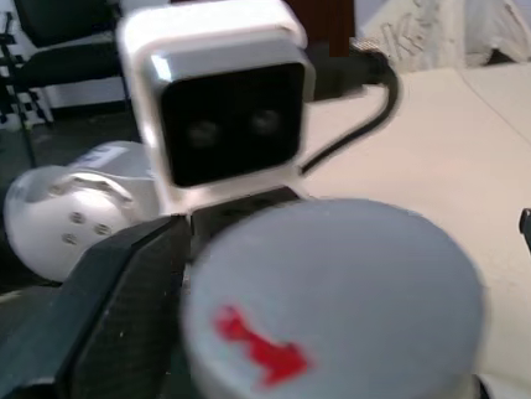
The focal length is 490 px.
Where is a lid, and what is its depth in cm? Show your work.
Location: (332, 300)
Endpoints: (182, 326), (482, 326)
Span in the image = 482 - 182 = 300 px
Real span ≈ 4.5 cm
Depth = focal length * real span / span in the image = 490 * 4.5 / 300 = 7.3 cm
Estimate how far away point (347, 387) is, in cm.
6.2
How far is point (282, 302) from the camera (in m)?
0.073
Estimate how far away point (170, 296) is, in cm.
8.1
